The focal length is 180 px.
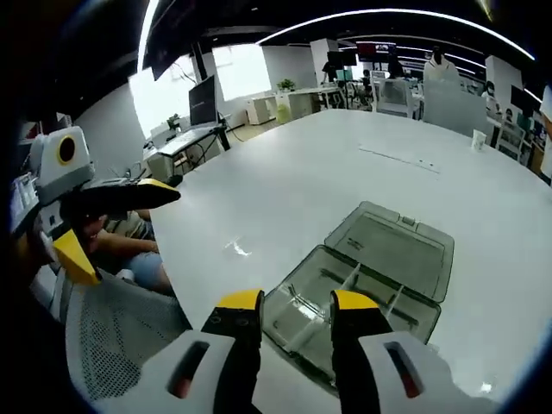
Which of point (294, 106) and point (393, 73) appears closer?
point (393, 73)

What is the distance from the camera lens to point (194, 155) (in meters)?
2.195

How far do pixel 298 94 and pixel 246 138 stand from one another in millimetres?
1563

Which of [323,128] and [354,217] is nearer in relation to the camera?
[354,217]

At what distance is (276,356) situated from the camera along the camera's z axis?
0.503ft

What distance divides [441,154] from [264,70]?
5.466 metres

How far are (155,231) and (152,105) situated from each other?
4309 millimetres

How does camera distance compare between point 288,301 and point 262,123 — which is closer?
point 288,301

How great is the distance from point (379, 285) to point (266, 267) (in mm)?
157

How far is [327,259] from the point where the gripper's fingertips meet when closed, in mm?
94

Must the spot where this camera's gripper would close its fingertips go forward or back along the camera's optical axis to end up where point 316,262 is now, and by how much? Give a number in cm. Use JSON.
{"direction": "forward", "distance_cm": 8.8}

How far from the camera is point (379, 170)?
0.398m

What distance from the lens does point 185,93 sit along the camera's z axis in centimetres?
304.2

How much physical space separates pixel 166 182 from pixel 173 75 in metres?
4.311

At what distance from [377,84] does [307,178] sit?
204.9cm

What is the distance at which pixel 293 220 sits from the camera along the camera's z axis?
12.66 inches

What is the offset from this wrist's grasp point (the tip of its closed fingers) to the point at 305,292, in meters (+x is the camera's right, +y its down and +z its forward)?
(0.007, 0.048, 0.084)

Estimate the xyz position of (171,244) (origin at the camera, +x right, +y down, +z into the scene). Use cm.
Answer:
(-25.8, 7.3, 32.6)

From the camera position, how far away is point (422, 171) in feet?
1.208

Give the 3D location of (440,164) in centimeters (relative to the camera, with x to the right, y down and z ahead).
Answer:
(43.0, -13.3, 38.1)

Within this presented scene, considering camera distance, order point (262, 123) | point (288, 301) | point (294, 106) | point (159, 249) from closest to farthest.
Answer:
point (288, 301) → point (159, 249) → point (294, 106) → point (262, 123)

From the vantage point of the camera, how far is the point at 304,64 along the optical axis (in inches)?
180.75

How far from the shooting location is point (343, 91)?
136.83 inches

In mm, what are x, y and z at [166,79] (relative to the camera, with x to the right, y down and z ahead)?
(-2849, -2983, 2579)

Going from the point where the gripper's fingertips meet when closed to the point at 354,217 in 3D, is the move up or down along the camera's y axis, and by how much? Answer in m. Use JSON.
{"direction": "up", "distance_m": 0.045}

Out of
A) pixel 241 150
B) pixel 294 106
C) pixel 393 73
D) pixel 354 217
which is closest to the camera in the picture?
pixel 354 217

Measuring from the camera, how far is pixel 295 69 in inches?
178.59
